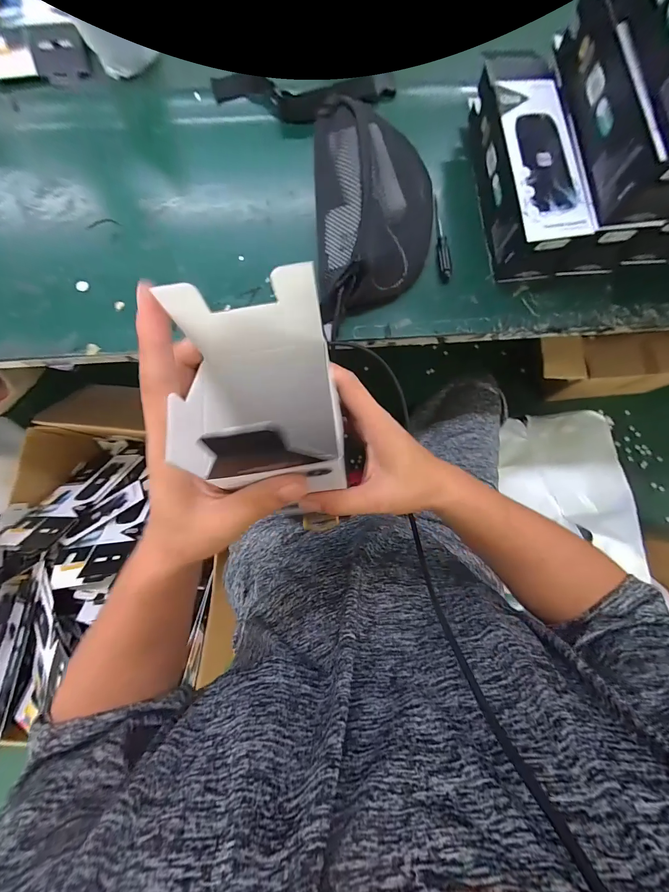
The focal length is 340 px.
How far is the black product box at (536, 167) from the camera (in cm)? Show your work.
Edge pixels: (506, 54), (550, 276)
Physical span ≈ 28.2 cm
Apparent span = √((550 - 506)² + (276 - 54)²) = 226 px
Depth = focal length · physical span / apparent span = 340 · 28.2 / 226 = 42.4 cm
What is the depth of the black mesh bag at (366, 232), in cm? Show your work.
Edge pixels: (330, 98), (336, 336)
Physical span ≈ 29.3 cm
Apparent span = √((336 - 330)² + (336 - 98)²) = 238 px
Depth = focal length · physical span / apparent span = 340 · 29.3 / 238 = 41.9 cm
